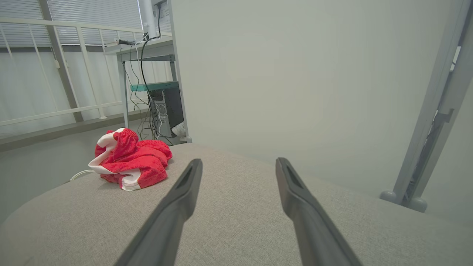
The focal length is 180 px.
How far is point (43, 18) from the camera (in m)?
1.503
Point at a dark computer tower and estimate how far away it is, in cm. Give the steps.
Location: (166, 103)
Opposite edges: (163, 89), (170, 136)
Span in the image = √((170 − 163)² + (136 − 89)²) = 48 px
Physical span ≈ 38.2 cm
Distance from the camera = focal length × physical span ÷ span in the image = 180 × 38.2 ÷ 48 = 143.3 cm
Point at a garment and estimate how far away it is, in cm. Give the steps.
Location: (128, 163)
Opposite edges: (95, 147), (166, 174)
Span in the image = √((166 − 95)² + (174 − 147)²) = 76 px
Physical span ≈ 15.8 cm
Distance from the camera = focal length × physical span ÷ span in the image = 180 × 15.8 ÷ 76 = 37.4 cm
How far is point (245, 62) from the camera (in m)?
0.724
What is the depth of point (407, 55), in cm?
44.0
